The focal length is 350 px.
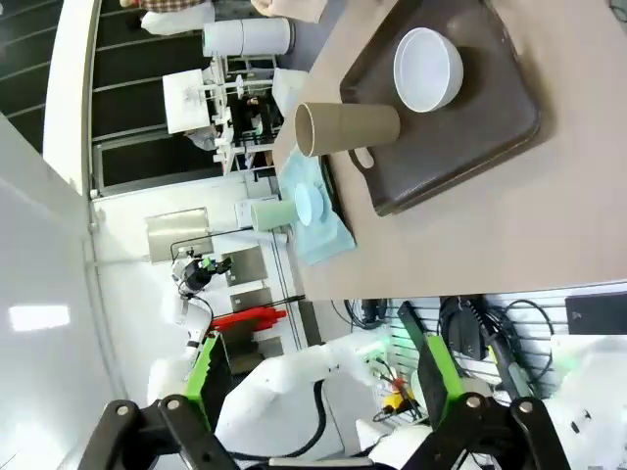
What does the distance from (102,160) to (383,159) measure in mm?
4374

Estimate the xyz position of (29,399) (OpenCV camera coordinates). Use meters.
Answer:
(-1.967, 1.089, 1.702)

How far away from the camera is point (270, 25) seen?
124.99 inches

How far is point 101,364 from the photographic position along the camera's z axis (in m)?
3.164

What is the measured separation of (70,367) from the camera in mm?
2458

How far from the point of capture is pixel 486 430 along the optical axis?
0.083 metres

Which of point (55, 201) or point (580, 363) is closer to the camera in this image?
point (580, 363)

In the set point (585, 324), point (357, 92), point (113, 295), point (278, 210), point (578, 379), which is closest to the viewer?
point (578, 379)

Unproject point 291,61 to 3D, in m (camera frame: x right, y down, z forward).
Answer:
(-0.259, -1.992, 3.564)

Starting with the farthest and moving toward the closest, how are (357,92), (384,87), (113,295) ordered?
(113,295) > (357,92) > (384,87)

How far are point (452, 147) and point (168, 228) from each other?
4120 millimetres

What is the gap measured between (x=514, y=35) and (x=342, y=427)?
175.21 inches

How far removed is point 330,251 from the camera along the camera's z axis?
0.950m

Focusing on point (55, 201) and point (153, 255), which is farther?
point (153, 255)

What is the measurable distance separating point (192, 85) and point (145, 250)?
2.002 meters

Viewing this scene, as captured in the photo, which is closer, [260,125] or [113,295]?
[260,125]

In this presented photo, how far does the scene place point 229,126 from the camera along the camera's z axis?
10.028 ft

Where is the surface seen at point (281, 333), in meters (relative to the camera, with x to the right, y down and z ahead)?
(-0.421, 1.150, 4.380)

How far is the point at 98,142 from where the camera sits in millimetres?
3850

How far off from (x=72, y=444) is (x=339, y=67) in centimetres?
313.7

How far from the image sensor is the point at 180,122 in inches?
120.53

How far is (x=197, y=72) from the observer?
3177 mm

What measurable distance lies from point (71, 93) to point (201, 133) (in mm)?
2133
